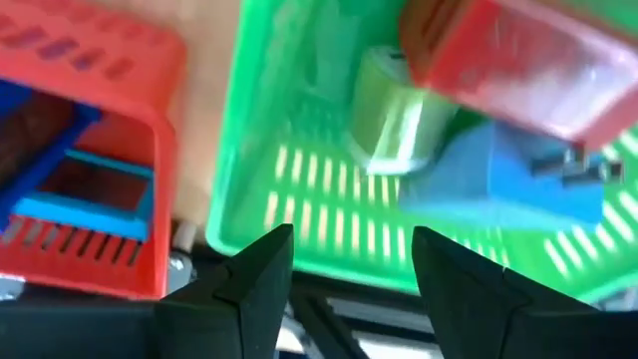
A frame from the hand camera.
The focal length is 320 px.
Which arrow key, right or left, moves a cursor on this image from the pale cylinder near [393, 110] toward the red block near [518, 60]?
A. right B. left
A. right
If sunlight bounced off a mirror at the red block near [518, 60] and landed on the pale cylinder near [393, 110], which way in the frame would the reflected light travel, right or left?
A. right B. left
B. left
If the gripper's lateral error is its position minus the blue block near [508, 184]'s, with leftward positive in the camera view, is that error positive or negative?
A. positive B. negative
A. positive
